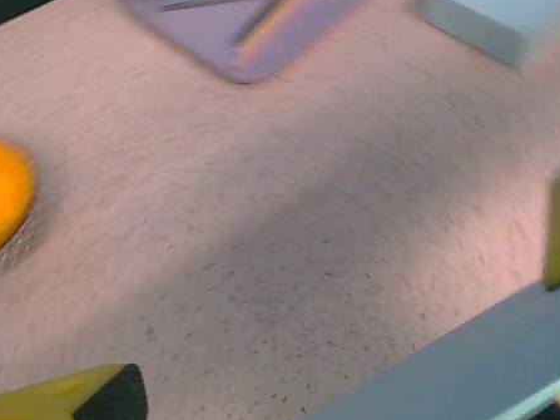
Point 165,179: more than 1000 mm from the lens or not? No
Point 67,87: more than 800 mm from the lens or not? No
Point 108,362: more than 100 mm from the lens or not? Yes
Point 138,194: more than 300 mm from the lens or not? Yes
